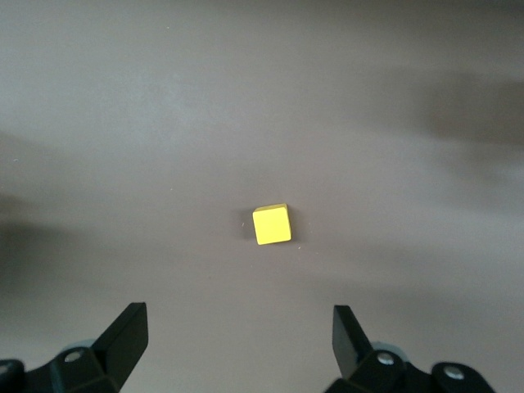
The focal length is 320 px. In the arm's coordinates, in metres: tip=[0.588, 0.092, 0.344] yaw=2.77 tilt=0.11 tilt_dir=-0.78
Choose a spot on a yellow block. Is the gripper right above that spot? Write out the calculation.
Yellow block: pixel (270, 219)
Going straight down, the gripper lands at: (275, 223)
Offset right in the image: about -0.007 m
Offset up in the image: about 0.006 m
Image right, in the arm's axes = (cos(yaw), sin(yaw)) = (cos(2.77), sin(2.77)) = (-0.932, 0.363)
Image up, in the arm's axes = (-sin(yaw), cos(yaw)) = (-0.363, -0.932)
Move = offset right * image right + offset up * image up = -0.007 * (-0.932, 0.363) + 0.006 * (-0.363, -0.932) = (0.004, -0.008) m
New position = tip + move = (0.588, 0.092) + (0.004, -0.008) = (0.592, 0.084) m
Distance to move = sqrt(0.004^2 + (-0.008)^2) = 0.009 m
Lined up (within 0.02 m)? 0.009 < 0.02, so yes
